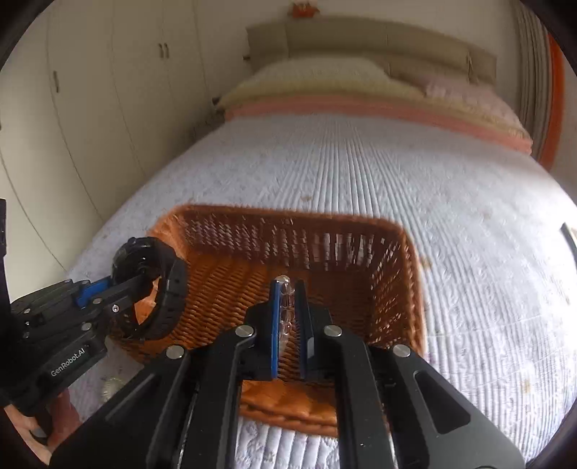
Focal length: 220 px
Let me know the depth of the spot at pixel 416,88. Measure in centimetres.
approx. 71.6 cm
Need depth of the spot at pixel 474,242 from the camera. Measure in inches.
approx. 10.0 in
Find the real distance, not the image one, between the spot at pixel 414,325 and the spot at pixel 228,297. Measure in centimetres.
approx. 17.9 cm
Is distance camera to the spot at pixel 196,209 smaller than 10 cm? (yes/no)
no
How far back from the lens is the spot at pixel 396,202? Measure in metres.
approx. 0.339 m
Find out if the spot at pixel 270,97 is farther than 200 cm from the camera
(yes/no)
no
